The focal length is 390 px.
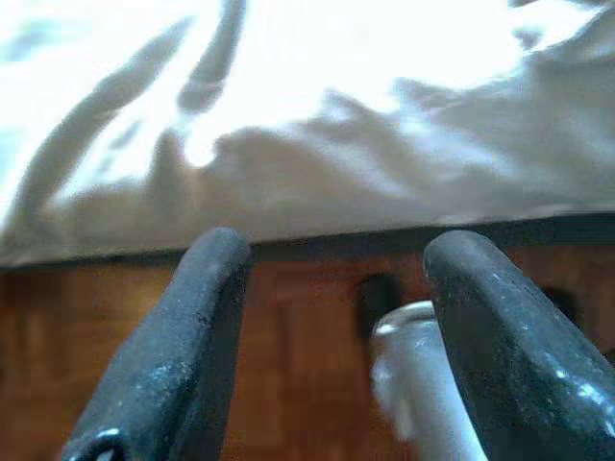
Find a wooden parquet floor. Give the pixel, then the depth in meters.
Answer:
[297, 384], 0.686 meters

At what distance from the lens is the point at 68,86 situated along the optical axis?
0.798ft

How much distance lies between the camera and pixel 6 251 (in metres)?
0.287

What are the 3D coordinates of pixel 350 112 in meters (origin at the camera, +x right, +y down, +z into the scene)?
(0.022, -0.068, 0.229)

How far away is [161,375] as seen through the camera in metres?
0.056

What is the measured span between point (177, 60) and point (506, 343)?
24.1 centimetres

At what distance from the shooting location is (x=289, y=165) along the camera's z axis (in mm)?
243

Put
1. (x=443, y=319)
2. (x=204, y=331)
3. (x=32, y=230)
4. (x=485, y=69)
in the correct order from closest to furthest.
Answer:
(x=204, y=331)
(x=443, y=319)
(x=485, y=69)
(x=32, y=230)

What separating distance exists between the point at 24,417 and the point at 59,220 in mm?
863

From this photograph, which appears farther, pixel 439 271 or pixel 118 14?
pixel 118 14

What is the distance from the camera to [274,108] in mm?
231

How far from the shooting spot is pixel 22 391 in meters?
0.859

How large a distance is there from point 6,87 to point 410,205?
0.895 ft

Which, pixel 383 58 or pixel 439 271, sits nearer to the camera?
pixel 439 271

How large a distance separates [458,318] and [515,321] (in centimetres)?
2.1

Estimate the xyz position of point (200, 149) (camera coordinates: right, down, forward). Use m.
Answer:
(-0.068, -0.048, 0.237)

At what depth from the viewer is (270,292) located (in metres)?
0.691

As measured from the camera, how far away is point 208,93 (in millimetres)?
235
